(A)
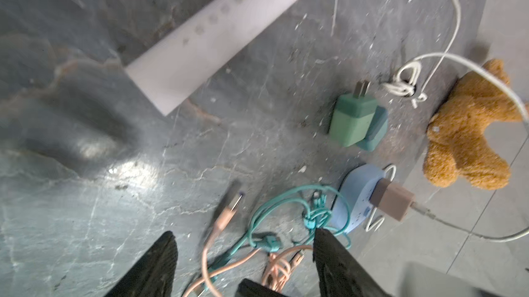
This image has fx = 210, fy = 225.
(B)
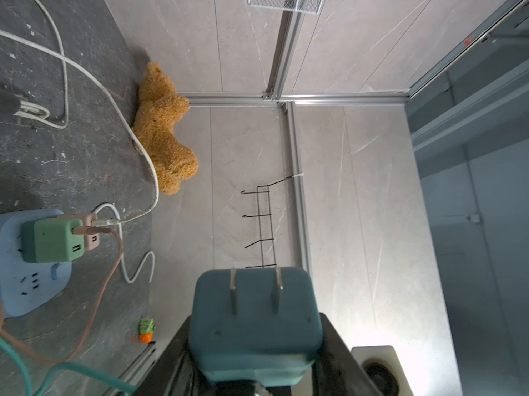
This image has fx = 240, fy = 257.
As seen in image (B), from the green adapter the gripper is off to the right.
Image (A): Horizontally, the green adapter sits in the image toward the right.
